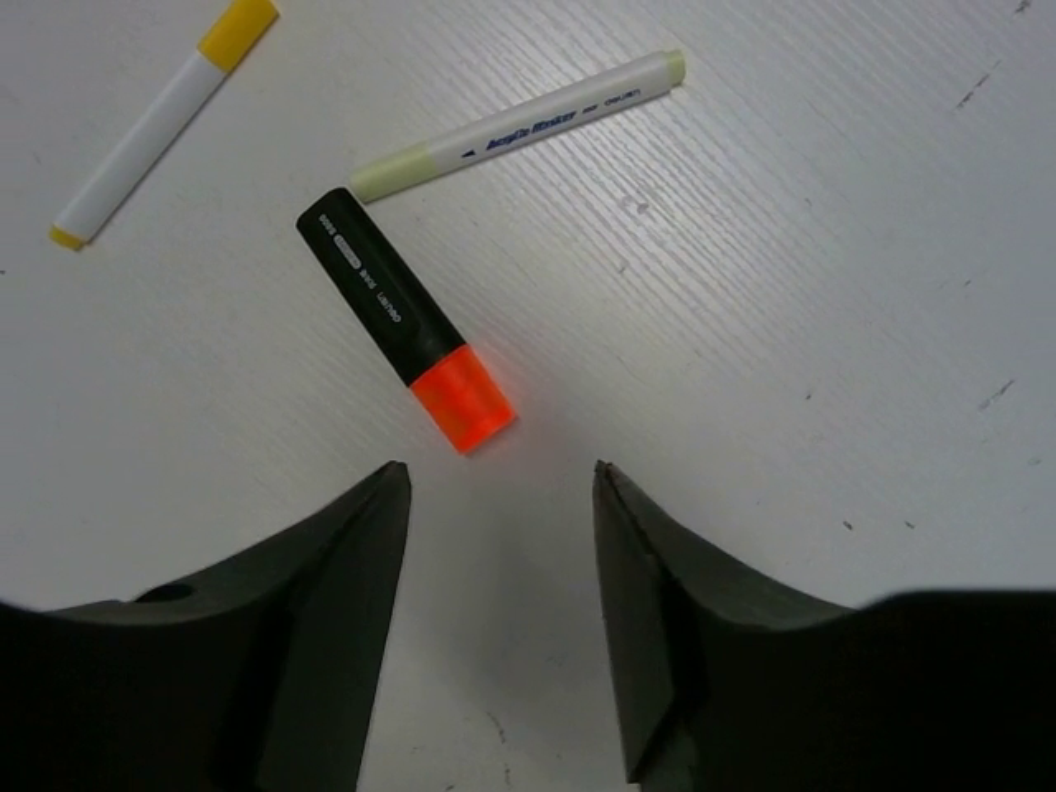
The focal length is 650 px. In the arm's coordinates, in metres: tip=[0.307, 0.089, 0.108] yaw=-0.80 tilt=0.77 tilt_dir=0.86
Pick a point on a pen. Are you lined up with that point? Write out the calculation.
Pen: pixel (647, 78)
Going straight down, the gripper lands at: (535, 418)
Offset right in the picture ≈ 0.039 m
Offset up in the picture ≈ 0.120 m
Picture right, in the arm's axes = (cos(yaw), sin(yaw)) = (cos(-0.80), sin(-0.80)) = (0.697, -0.717)
Picture up, in the arm's axes = (-sin(yaw), cos(yaw)) = (0.717, 0.697)
Move = offset right * picture right + offset up * picture up = 0.039 * (0.697, -0.717) + 0.120 * (0.717, 0.697) = (0.113, 0.056) m
New position = tip + move = (0.307, 0.089) + (0.113, 0.056) = (0.420, 0.145) m
Distance to move = sqrt(0.113^2 + 0.056^2) = 0.126 m
Lined up (within 0.02 m)? 0.126 >= 0.02, so no
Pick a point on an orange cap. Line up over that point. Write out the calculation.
Orange cap: pixel (467, 405)
Going straight down, the gripper lands at: (535, 418)
Offset right in the picture ≈ -0.023 m
Offset up in the picture ≈ 0.006 m
Picture right, in the arm's axes = (cos(yaw), sin(yaw)) = (cos(-0.80), sin(-0.80)) = (0.697, -0.717)
Picture up, in the arm's axes = (-sin(yaw), cos(yaw)) = (0.717, 0.697)
Move = offset right * picture right + offset up * picture up = -0.023 * (0.697, -0.717) + 0.006 * (0.717, 0.697) = (-0.012, 0.021) m
New position = tip + move = (0.307, 0.089) + (-0.012, 0.021) = (0.295, 0.110) m
Distance to move = sqrt((-0.012)^2 + 0.021^2) = 0.024 m
Lined up before the move (within 0.02 m)? 0.024 >= 0.02, so no
